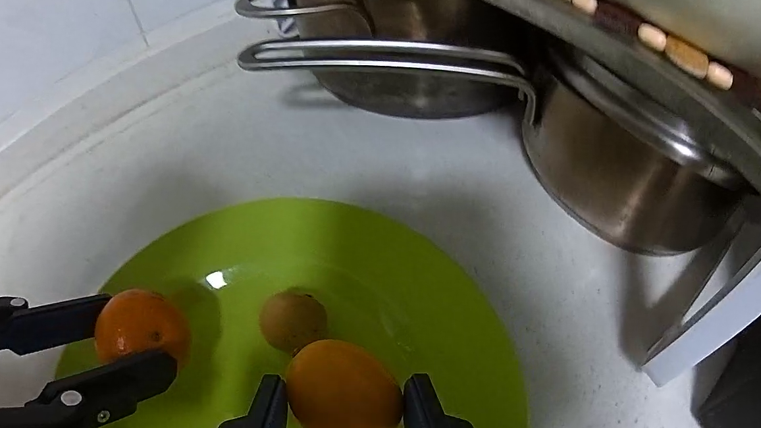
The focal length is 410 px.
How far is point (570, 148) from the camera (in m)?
0.179
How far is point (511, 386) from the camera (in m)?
0.143
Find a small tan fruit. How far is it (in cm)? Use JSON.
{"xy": [291, 318], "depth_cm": 16.5}
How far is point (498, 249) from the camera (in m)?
0.201
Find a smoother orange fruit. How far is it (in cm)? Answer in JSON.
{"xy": [345, 394], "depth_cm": 11.0}
